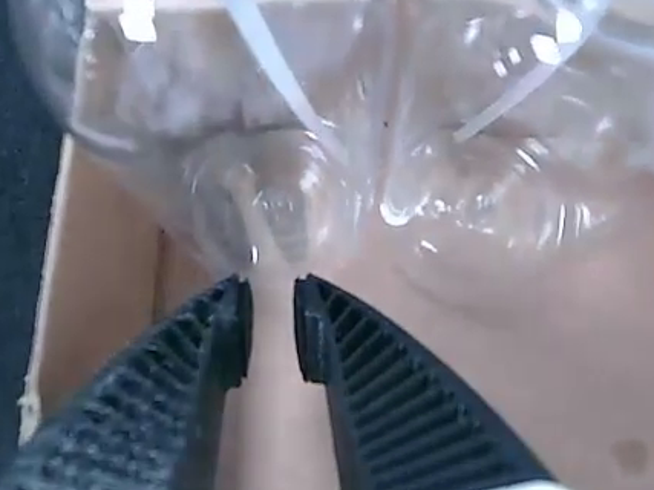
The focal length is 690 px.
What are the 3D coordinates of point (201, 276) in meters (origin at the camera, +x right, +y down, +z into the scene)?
(-0.029, 0.007, 0.159)

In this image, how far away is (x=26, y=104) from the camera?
159 mm

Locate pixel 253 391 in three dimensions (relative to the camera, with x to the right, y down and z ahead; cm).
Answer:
(-1.6, 3.1, 15.1)

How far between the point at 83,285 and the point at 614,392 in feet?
0.356

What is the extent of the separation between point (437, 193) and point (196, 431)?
0.270 feet

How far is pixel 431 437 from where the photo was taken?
0.093 m

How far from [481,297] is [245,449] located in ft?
0.196

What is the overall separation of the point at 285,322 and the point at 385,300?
0.074 ft

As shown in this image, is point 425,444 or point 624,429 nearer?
point 425,444

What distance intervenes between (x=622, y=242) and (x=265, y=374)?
0.273 ft

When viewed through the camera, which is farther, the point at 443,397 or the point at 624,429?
the point at 624,429

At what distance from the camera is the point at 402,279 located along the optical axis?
0.507ft

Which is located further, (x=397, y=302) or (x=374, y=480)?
(x=397, y=302)

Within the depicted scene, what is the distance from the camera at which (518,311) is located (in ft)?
0.499

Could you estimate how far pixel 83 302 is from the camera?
120 mm

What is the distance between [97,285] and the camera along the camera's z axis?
0.125 metres

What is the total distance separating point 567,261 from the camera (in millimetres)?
153

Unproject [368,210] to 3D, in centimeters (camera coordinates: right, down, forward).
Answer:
(0.9, -0.8, 15.7)

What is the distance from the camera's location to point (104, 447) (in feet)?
0.292

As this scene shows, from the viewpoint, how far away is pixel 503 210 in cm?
15.5
